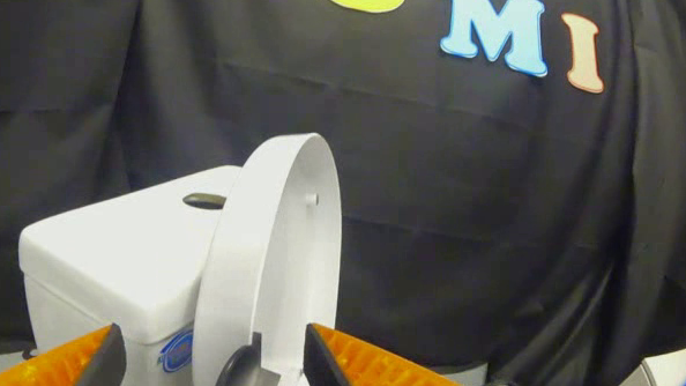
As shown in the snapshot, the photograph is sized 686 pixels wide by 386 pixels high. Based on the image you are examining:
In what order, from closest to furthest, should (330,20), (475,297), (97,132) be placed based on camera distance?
(97,132)
(330,20)
(475,297)

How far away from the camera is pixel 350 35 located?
3.237 feet

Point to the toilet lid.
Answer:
(271,287)

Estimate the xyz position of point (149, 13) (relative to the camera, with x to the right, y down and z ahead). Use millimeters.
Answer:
(-530, -615, 886)

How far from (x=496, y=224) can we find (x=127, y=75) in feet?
3.90

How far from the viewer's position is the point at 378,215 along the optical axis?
1.03 meters

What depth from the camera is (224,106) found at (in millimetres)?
983

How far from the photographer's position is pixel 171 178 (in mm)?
986

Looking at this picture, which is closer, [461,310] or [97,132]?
[97,132]

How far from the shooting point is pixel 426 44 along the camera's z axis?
3.285ft

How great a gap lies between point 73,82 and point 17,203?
392 millimetres

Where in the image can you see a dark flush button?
(204,200)

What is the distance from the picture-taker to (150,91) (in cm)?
92.6

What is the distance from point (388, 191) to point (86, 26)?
3.161 ft

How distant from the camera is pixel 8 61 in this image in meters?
0.55

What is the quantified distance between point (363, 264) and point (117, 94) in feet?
2.98

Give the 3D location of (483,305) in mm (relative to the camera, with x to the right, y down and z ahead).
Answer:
(468, 397, 1101)

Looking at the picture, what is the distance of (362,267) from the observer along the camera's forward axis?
1050 millimetres

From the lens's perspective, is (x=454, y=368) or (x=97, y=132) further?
(x=454, y=368)
